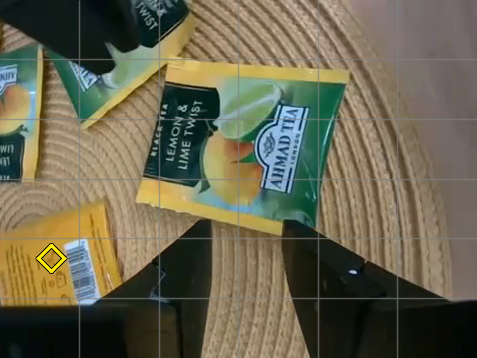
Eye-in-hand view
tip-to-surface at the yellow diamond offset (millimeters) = 93 left, 34 down, 41 forward
